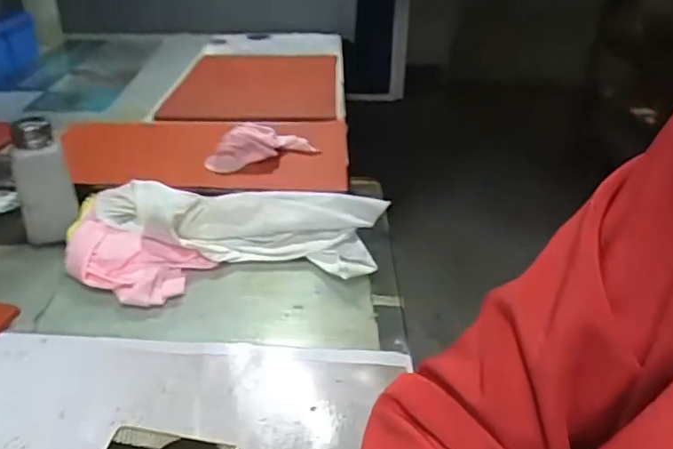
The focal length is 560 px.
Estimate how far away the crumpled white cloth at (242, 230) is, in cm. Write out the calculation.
Edge pixels: (94, 208), (365, 245)
Physical size ≈ 28.7 cm
Apparent size = √((365 − 94)² + (245 − 208)²) = 274 px
Depth = focal length × physical size ÷ apparent size = 560 × 28.7 ÷ 274 = 58.7 cm
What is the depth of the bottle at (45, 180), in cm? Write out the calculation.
Edge pixels: (29, 117), (57, 242)
Physical size ≈ 13.3 cm
Apparent size = √((57 − 29)² + (242 − 117)²) = 128 px
Depth = focal length × physical size ÷ apparent size = 560 × 13.3 ÷ 128 = 58.2 cm
